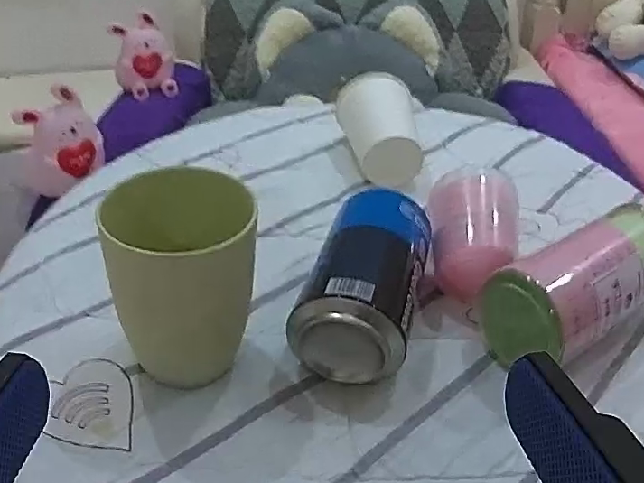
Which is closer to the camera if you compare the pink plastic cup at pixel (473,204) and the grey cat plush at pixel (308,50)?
the pink plastic cup
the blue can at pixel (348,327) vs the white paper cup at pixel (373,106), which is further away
the white paper cup
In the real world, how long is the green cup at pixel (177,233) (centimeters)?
approx. 11.8 centimeters
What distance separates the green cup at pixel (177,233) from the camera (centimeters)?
approx. 30.1 centimeters
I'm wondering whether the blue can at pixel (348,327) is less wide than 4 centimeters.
no
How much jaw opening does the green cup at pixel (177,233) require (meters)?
approx. 0.069 meters
